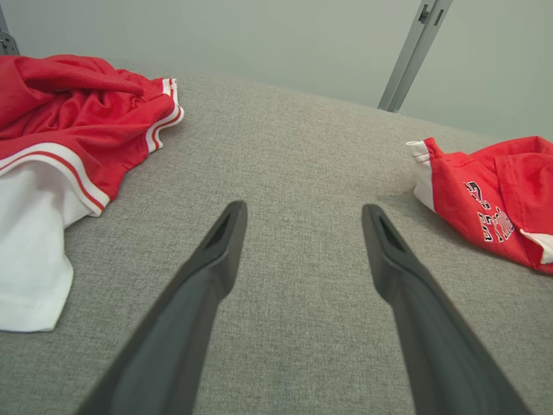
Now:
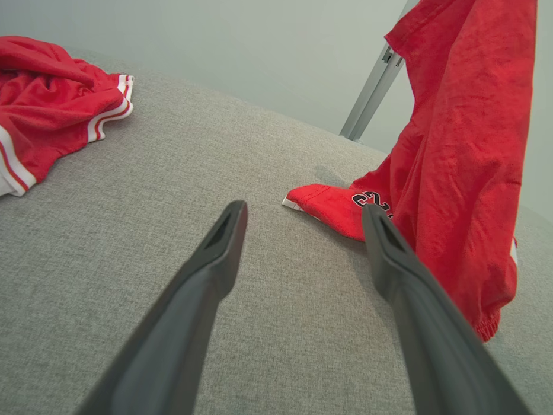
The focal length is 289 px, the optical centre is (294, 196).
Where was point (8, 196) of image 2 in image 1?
[87, 218]
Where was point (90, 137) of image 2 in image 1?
[150, 148]
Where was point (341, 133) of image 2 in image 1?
[379, 105]
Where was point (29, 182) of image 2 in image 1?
[103, 202]
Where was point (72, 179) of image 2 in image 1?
[141, 193]
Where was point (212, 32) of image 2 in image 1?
[236, 19]
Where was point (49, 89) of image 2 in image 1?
[104, 104]
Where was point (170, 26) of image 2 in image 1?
[195, 21]
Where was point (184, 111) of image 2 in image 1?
[229, 107]
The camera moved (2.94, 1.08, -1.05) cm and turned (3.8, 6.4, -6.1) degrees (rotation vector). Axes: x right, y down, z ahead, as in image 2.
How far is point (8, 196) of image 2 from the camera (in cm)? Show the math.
Match in image 1: (87, 218)
Lens distortion: too large to triangulate
Depth by eye ≈ 18.8 cm
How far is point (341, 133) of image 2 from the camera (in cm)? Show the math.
Match in image 1: (379, 105)
Lens distortion: small
With the camera's turn undone = (379, 105) rotated by (-3.8, -6.4, 6.1) degrees = (352, 135)
Shift in x = 352 − 341 = 11 px
Pixels from centre = 352 − 294 = 58 px
Depth = (focal length × move right − pixels from centre × move ahead) / shift = (289 × 2.94 − 58 × (-1.05)) / 11 = (849.66 − (-60.9)) / 11 = 910.56 / 11 = 82.8 cm
